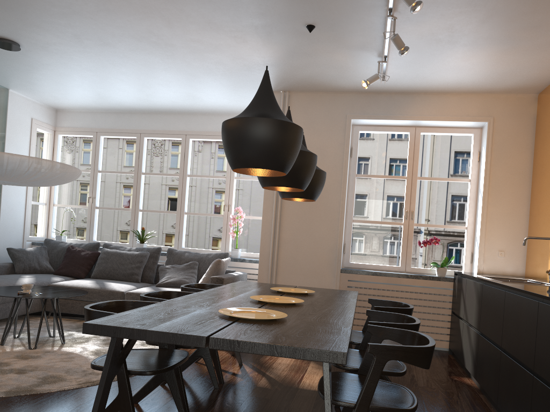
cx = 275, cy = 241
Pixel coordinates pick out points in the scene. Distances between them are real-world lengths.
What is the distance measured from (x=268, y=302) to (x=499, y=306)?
1.64 m

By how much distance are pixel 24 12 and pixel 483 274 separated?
4.68 metres

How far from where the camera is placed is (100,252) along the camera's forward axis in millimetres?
6555

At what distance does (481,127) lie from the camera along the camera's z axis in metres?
5.25

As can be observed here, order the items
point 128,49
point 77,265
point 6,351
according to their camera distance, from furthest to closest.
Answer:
point 77,265
point 128,49
point 6,351

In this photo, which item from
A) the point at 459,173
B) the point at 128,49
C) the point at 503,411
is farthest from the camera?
the point at 459,173

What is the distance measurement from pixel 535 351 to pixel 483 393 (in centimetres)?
129

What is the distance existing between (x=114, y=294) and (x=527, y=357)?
405 cm

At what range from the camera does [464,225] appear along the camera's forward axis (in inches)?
1958

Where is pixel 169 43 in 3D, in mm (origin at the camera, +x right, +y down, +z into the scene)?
(-953, -1795, 4289)

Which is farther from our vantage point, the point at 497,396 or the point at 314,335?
the point at 497,396

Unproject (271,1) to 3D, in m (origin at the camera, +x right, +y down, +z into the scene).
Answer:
(-0.03, -1.73, 3.42)

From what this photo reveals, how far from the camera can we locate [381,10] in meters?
3.44

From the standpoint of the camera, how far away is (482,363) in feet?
12.0

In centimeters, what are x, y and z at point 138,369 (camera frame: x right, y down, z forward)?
(-66, 62, 228)

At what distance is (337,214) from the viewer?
5320 millimetres

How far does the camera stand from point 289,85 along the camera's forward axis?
5.20m

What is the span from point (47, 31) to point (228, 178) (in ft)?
9.42

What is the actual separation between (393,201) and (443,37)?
172ft

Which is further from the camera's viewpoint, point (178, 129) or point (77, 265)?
point (178, 129)

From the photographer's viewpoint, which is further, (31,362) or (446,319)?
(446,319)

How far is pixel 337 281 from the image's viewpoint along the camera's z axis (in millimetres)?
5299

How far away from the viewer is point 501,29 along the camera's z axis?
3.59 metres
